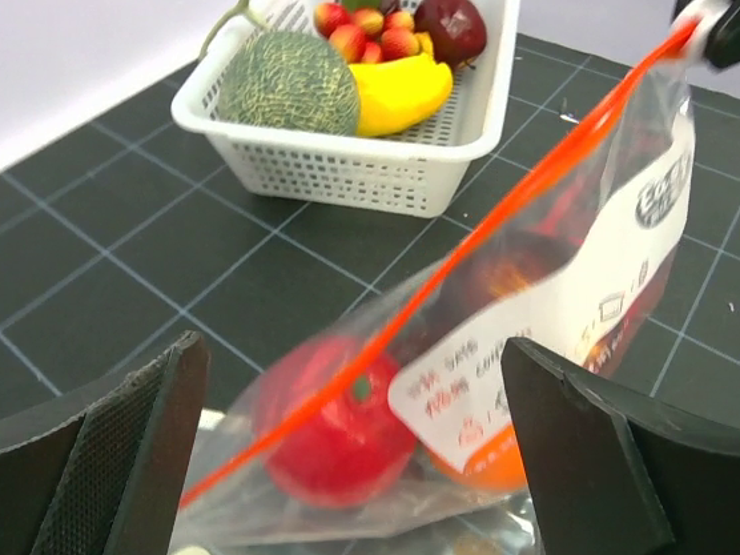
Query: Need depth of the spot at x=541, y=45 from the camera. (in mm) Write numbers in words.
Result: six hundred sixty-four millimetres
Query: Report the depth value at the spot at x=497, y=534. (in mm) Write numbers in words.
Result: three hundred seven millimetres
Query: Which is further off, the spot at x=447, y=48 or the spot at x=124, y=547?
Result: the spot at x=447, y=48
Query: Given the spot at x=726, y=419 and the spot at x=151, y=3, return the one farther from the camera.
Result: the spot at x=151, y=3
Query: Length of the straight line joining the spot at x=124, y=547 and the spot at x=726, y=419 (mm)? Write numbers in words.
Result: three hundred eighty-four millimetres
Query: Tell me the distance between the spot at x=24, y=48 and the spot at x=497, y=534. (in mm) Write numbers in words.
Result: six hundred eighteen millimetres
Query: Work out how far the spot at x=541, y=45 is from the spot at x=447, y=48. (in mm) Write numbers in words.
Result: one hundred seventy-nine millimetres
